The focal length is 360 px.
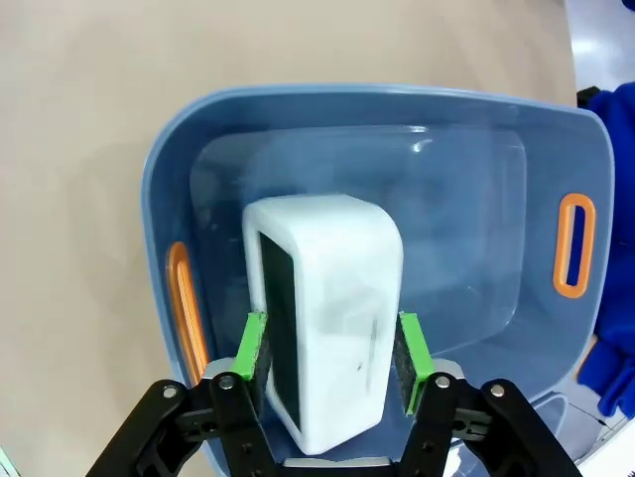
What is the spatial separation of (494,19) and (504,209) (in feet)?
0.543

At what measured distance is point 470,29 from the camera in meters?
0.235

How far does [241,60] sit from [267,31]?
1.02 inches

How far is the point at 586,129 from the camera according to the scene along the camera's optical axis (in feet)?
0.611

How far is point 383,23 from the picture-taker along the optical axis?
217mm

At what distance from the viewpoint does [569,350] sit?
231 mm

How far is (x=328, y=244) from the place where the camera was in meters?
0.134

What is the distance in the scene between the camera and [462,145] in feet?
0.801

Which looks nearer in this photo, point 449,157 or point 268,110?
point 268,110

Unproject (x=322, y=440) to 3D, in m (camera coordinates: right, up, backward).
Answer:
(0.002, -0.096, -0.160)

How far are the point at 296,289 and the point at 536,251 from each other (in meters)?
0.232

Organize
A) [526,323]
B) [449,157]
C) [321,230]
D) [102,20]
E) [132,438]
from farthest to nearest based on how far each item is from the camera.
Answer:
[526,323], [449,157], [102,20], [321,230], [132,438]

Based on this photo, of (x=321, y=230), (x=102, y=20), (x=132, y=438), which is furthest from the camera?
(x=102, y=20)

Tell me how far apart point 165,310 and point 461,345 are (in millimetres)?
247

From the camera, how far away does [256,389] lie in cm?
10.9

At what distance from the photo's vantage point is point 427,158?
9.39 inches

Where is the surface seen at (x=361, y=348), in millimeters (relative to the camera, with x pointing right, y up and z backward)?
(19, -45, -153)

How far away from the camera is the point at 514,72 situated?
0.832ft

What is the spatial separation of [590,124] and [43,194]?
36.0 centimetres

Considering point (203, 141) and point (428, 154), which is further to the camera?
point (428, 154)

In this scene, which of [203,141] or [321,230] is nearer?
[321,230]

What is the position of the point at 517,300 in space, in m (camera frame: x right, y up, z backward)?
(0.181, -0.050, -0.290)

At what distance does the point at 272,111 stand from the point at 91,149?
12.4 cm
